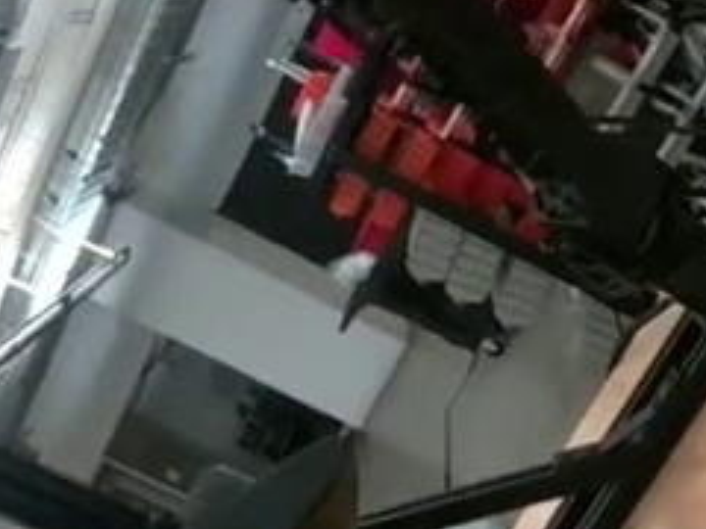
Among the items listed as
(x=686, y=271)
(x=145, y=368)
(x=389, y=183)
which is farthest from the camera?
(x=145, y=368)

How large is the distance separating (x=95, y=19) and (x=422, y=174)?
2.559 m

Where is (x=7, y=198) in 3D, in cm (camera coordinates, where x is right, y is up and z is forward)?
(-163.1, 31.0, 472.2)

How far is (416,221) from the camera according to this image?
2.759 m

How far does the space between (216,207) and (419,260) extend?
8.273 feet

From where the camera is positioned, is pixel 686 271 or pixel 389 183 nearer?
pixel 686 271

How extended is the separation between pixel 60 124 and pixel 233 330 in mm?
1370

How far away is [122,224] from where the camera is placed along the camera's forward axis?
5271mm

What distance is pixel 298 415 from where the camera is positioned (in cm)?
519.8

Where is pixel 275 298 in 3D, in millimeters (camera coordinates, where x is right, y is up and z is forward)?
(-405, -187, 5196)

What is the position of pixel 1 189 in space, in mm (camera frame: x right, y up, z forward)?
(-1657, 352, 4722)

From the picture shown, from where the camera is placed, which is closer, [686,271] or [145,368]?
[686,271]

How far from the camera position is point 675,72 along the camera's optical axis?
2100mm

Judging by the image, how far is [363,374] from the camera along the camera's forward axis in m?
5.171

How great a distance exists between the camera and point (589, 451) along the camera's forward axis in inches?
25.35

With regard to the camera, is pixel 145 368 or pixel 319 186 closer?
pixel 319 186

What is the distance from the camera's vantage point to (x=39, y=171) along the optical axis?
4773 millimetres

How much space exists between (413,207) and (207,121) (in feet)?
8.488

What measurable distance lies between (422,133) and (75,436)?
3440 millimetres

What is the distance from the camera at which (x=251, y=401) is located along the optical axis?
5194 millimetres

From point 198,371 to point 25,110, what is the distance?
157.8 cm

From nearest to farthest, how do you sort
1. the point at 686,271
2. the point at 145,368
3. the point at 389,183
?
the point at 686,271 < the point at 389,183 < the point at 145,368

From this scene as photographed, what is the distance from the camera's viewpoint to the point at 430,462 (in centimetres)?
477.8
